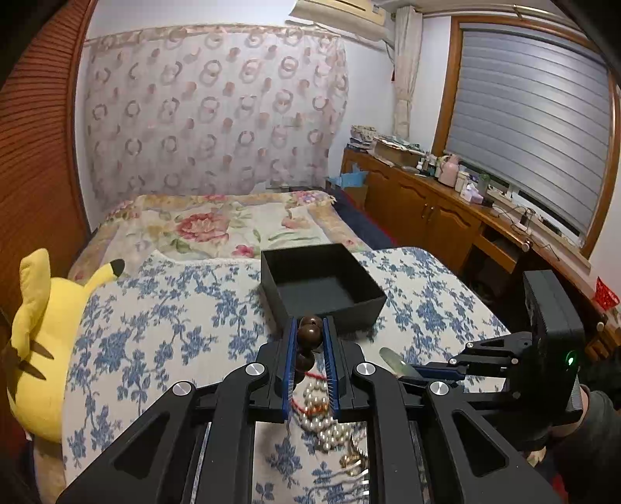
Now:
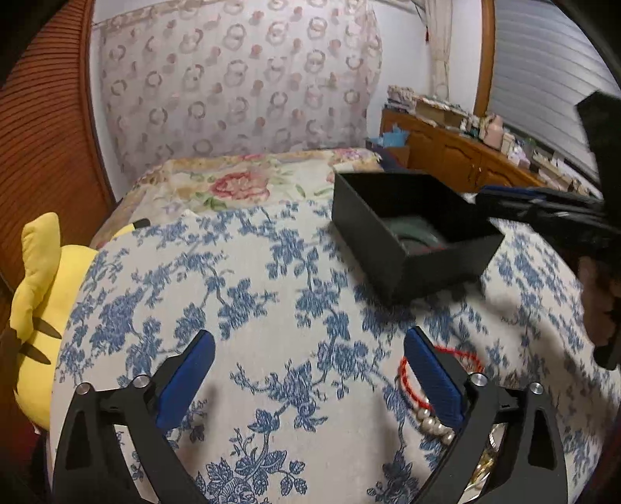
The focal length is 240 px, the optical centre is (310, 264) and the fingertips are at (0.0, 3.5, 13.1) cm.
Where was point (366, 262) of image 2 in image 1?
[276, 317]
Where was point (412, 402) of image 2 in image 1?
[297, 410]
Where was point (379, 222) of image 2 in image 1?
[278, 295]
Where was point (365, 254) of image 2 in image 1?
[275, 313]
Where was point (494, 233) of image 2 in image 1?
[381, 295]
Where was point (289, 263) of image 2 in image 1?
[227, 316]
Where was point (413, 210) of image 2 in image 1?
[328, 272]
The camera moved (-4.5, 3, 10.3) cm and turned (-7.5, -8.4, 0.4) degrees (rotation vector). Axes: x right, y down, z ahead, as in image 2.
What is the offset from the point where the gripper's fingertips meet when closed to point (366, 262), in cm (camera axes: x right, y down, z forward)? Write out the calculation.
In image 1: (276, 317)
Lens distortion: small
Without the rotation = (276, 317) rotated by (7.5, 8.4, -0.4) degrees = (312, 285)
Shift in x = 312 - 366 = -54 px
Pixels from centre = 312 - 310 = 2 px
Depth = (focal length * move right - pixels from centre * move ahead) / shift = (240 * (-4.5) - 2 * 10.3) / (-54) = (-1080 - 20.6) / (-54) = -1100.6 / (-54) = 20.4 cm
Right of the camera = (x - centre x) * depth / focal length = (366 - 310) * 20.4 / 240 = 4.8 cm
Down from the camera = (y - centre y) * depth / focal length = (262 - 264) * 20.4 / 240 = -0.2 cm
From the fingertips = (right, down, depth) - fingertips = (4.8, -0.2, 20.4) - (0.0, 3.5, 13.1) = (4.8, -3.7, 7.3) cm
Between the fingers? no
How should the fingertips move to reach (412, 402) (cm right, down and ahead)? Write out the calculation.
In image 1: (297, 410)
Lens distortion: too large to triangulate
Depth ~ 12.4 cm
Right of the camera ~ 6.5 cm
Down from the camera ~ 8.8 cm
From the fingertips = (right, down, depth) - fingertips = (6.5, 8.8, 12.4) - (0.0, 3.5, 13.1) = (6.5, 5.3, -0.7) cm
Between the fingers? no
